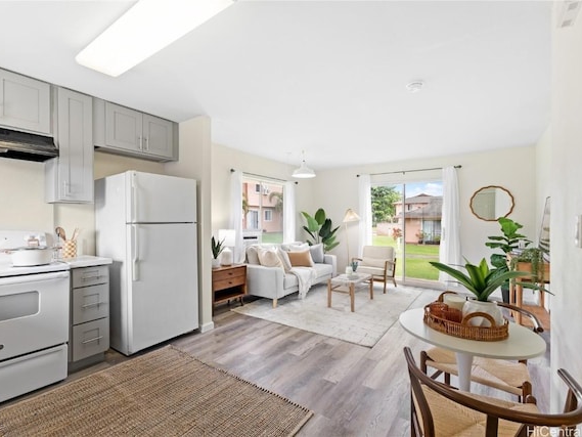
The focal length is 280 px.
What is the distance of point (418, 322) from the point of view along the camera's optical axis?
1.49 meters

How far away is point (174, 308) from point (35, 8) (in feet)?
8.16

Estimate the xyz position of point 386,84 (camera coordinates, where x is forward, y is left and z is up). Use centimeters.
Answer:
(247, -82, 115)

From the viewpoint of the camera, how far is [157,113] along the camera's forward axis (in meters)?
3.07

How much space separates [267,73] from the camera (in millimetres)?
2272

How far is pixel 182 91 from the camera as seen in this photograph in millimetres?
2566

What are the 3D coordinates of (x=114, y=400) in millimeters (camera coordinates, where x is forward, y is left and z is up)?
(1928, 1220, -1253)

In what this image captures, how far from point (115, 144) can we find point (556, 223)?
3457mm

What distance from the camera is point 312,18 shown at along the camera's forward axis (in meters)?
1.67

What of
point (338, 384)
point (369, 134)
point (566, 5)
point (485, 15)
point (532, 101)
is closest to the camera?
point (566, 5)

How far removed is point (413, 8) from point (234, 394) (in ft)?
8.84

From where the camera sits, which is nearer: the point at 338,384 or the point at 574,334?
the point at 574,334

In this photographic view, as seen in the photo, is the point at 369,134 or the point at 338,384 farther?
the point at 369,134

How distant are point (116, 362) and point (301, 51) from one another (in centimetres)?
296

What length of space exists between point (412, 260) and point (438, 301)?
4273 mm

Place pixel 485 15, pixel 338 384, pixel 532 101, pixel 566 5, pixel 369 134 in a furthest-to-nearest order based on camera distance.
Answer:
pixel 369 134, pixel 532 101, pixel 338 384, pixel 485 15, pixel 566 5

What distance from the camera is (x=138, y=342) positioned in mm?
2593

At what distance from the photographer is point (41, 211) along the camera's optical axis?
254 centimetres

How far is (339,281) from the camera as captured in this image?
4.02 meters

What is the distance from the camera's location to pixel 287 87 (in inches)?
99.5

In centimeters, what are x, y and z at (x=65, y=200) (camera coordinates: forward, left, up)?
(248, 201, 17)

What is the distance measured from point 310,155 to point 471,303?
4.09 metres

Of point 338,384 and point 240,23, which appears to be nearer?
point 240,23
